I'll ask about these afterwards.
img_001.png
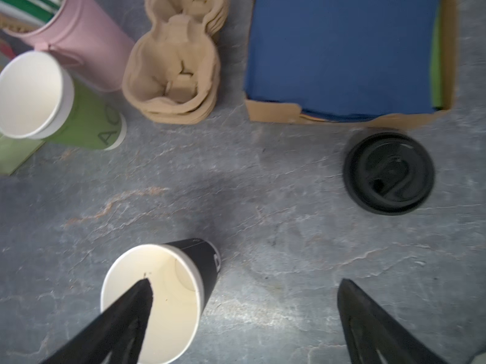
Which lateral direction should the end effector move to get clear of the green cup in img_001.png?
right
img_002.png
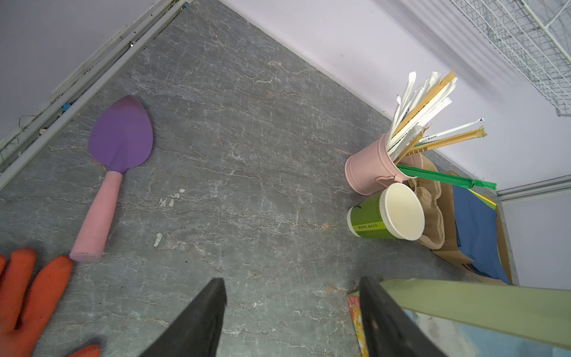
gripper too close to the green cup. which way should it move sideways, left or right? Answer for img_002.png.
left
